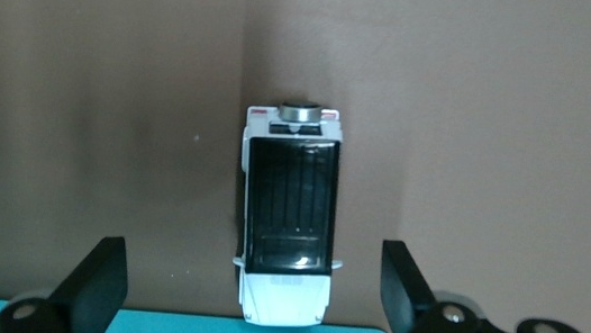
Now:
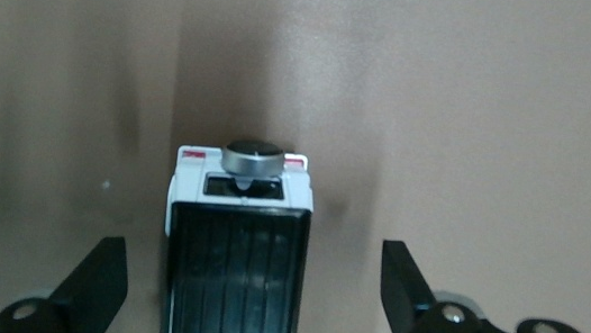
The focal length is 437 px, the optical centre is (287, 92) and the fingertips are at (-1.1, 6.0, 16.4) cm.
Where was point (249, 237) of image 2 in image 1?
[301, 159]
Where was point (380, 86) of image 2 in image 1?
[391, 59]
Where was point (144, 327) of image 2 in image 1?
[226, 241]
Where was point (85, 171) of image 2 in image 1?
[182, 129]
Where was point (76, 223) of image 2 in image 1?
[177, 163]
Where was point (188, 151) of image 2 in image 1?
[254, 109]
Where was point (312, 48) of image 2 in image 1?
[339, 33]
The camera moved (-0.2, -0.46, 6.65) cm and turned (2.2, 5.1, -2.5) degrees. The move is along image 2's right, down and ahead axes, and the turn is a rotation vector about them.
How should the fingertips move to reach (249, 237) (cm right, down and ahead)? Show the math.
Match in image 1: (301, 159)
Lens distortion: small
Without the rotation = (301, 159) rotated by (-2.2, -5.1, 2.5) degrees = (259, 176)
Shift in y = 176 - 237 = -61 px
Pixels from centre = 176 - 92 = 84 px
Depth = (focal length · move down - pixels from centre · move ahead) / shift = (437 · (-0.46) - 84 · 6.65) / (-61) = (-201.02 - 558.6) / (-61) = -759.62 / (-61) = 12.5 cm
Right of the camera = (x - centre x) · depth / focal length = (249 - 287) · 12.5 / 437 = -1.1 cm
Down from the camera = (y - centre y) · depth / focal length = (237 - 92) · 12.5 / 437 = 4.1 cm
From the fingertips = (right, down, depth) - fingertips = (-1.1, 4.1, 12.5) - (-1.1, 6.0, 16.4) = (0.0, -1.9, -3.9) cm
If I closed now, would that point be between the fingertips? no
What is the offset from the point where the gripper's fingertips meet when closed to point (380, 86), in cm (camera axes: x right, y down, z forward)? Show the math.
Match in image 1: (391, 59)
Lens distortion: small
Without the rotation = (391, 59) rotated by (-2.2, -5.1, 2.5) degrees = (351, 80)
Shift in x = 351 - 380 = -29 px
Pixels from centre = 351 - 287 = 64 px
Depth = (focal length · move right - pixels from centre · move ahead) / shift = (437 · (-0.2) - 64 · 6.65) / (-29) = (-87.4 - 425.6) / (-29) = -513 / (-29) = 17.7 cm
Right of the camera = (x - centre x) · depth / focal length = (380 - 287) · 17.7 / 437 = 3.8 cm
Down from the camera = (y - centre y) · depth / focal length = (86 - 92) · 17.7 / 437 = -0.2 cm
From the fingertips = (right, down, depth) - fingertips = (3.8, -0.2, 17.7) - (-1.1, 6.0, 16.4) = (4.9, -6.2, 1.3) cm
If I closed now, would that point be between the fingertips? no
